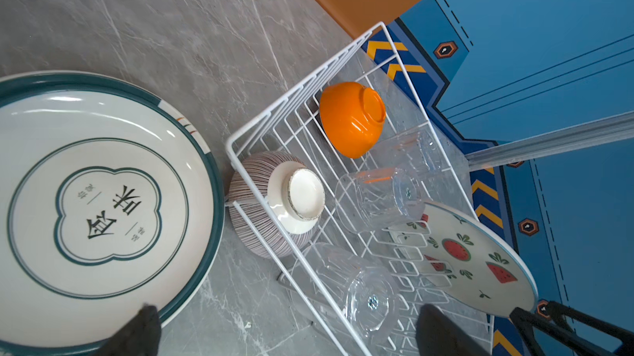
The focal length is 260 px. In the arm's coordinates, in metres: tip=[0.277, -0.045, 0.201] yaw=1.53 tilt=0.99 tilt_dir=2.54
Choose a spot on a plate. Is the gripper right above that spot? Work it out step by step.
Plate: pixel (73, 226)
Going straight down, the gripper lands at: (164, 291)
Gap right in the picture ≈ -0.065 m
Gap up in the picture ≈ 0.044 m
Picture right, in the arm's axes = (cos(yaw), sin(yaw)) = (cos(1.53), sin(1.53)) = (0.041, 0.999)
Picture up, in the arm's axes = (-sin(yaw), cos(yaw)) = (-0.999, 0.041)
Move = gap right × picture right + gap up × picture up = -0.065 × (0.041, 0.999) + 0.044 × (-0.999, 0.041) = (-0.047, -0.063) m
New position = tip + move = (0.277, -0.045) + (-0.047, -0.063) = (0.230, -0.108) m
Length of the move = √((-0.047)² + (-0.063)²) = 0.079 m
Lined up (within 0.02 m)? 0.079 ≥ 0.02, so no
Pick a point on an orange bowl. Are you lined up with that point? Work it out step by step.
Orange bowl: pixel (353, 109)
Going straight down, the gripper lands at: (164, 291)
Gap right in the picture ≈ 0.207 m
Gap up in the picture ≈ 0.208 m
Picture right, in the arm's axes = (cos(yaw), sin(yaw)) = (cos(1.53), sin(1.53)) = (0.041, 0.999)
Picture up, in the arm's axes = (-sin(yaw), cos(yaw)) = (-0.999, 0.041)
Move = gap right × picture right + gap up × picture up = 0.207 × (0.041, 0.999) + 0.208 × (-0.999, 0.041) = (-0.199, 0.215) m
New position = tip + move = (0.277, -0.045) + (-0.199, 0.215) = (0.078, 0.170) m
Length of the move = √((-0.199)² + 0.215²) = 0.293 m
Lined up (within 0.02 m)? 0.293 ≥ 0.02, so no
